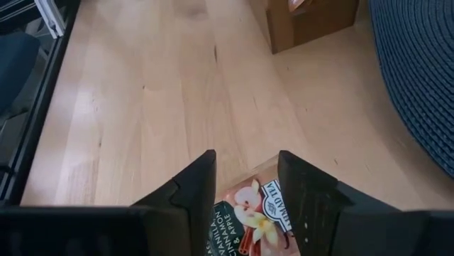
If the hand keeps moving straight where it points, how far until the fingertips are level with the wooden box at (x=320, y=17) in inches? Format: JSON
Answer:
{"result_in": 5.0}
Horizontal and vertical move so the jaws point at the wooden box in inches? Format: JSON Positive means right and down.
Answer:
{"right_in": 2.8, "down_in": -3.0}
